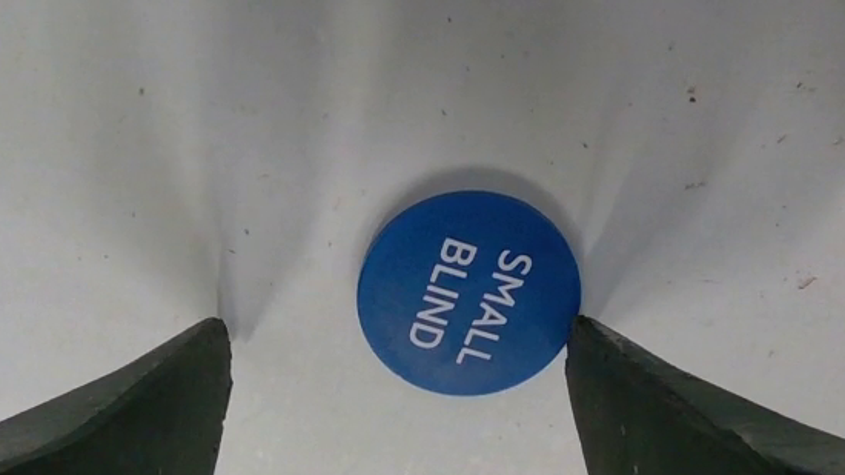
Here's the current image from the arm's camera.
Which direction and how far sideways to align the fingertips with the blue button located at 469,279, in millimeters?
right: 15 mm

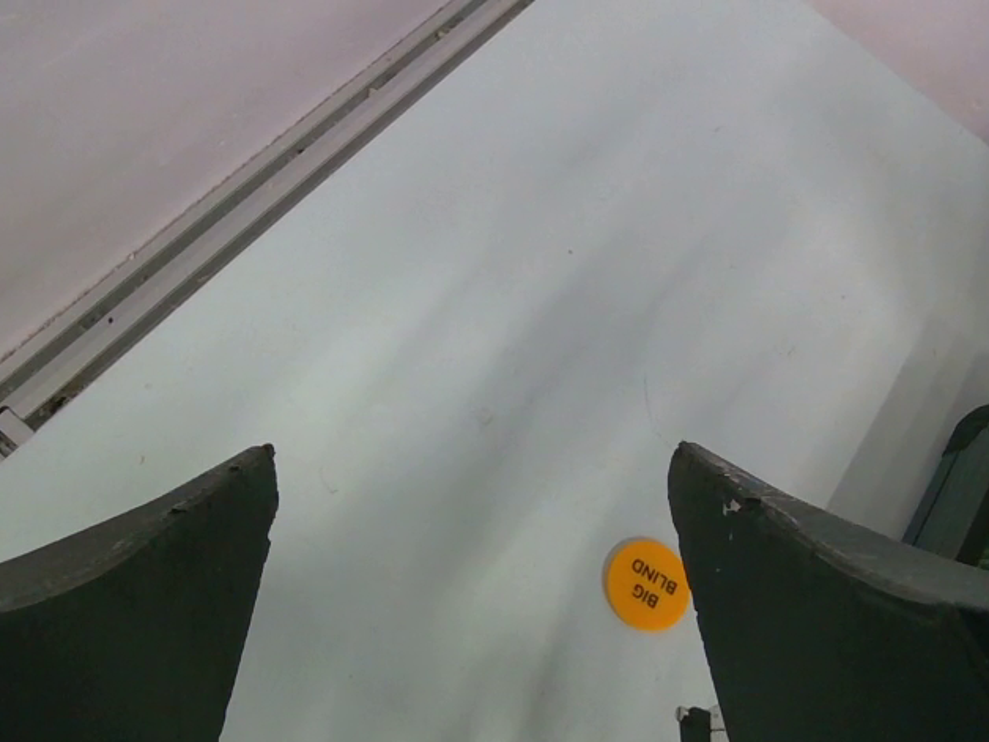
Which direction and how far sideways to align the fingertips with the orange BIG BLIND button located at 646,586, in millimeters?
right: 95 mm

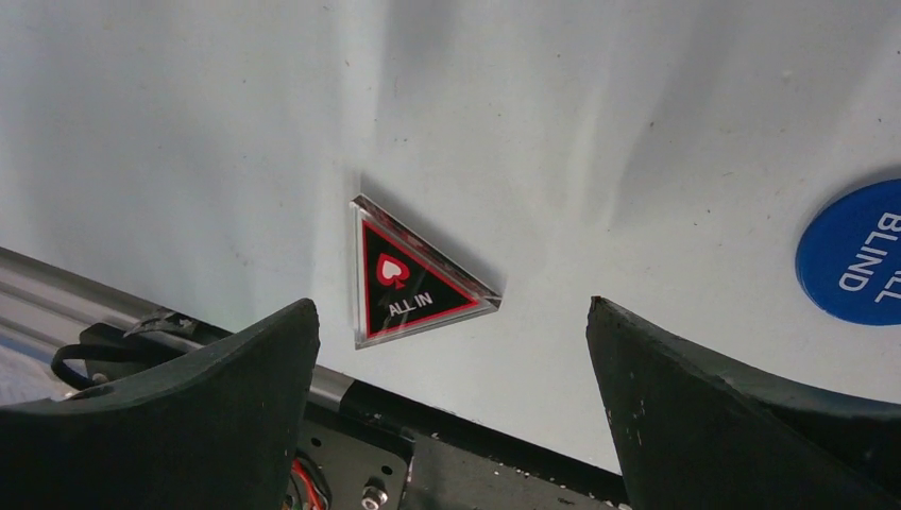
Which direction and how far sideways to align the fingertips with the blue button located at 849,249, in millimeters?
right: 123 mm

